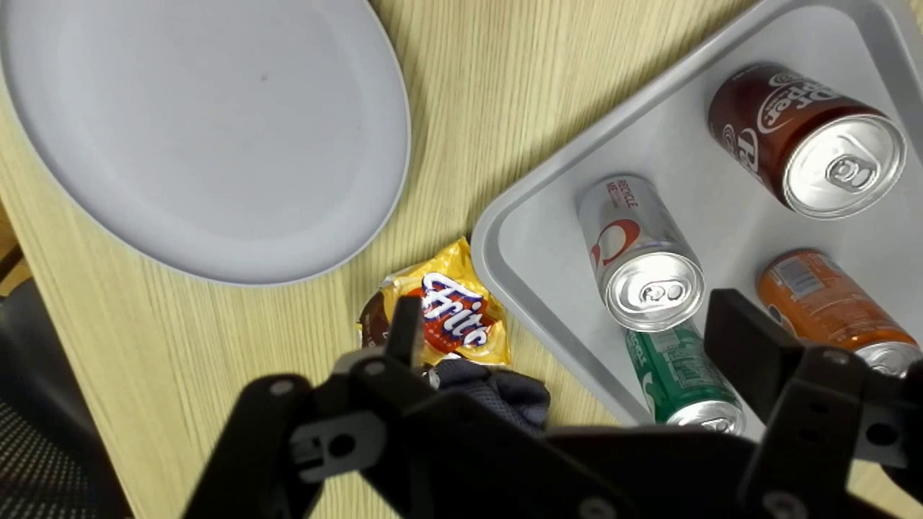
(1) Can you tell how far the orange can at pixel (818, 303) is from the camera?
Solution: 13.8 inches
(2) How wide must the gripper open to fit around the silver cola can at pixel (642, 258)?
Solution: 2.1 inches
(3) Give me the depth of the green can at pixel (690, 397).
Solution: 11.9 inches
